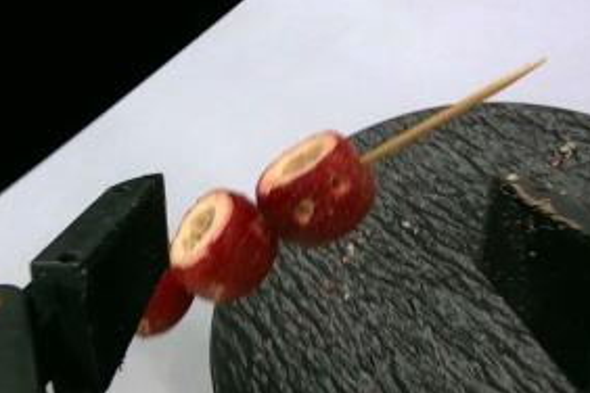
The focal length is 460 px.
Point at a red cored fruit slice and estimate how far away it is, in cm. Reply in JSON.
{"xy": [316, 189], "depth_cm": 9.6}
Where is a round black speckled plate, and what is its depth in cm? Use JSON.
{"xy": [375, 341], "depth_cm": 18.8}
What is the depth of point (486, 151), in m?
0.22
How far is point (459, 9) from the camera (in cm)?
35.5
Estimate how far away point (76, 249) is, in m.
0.07
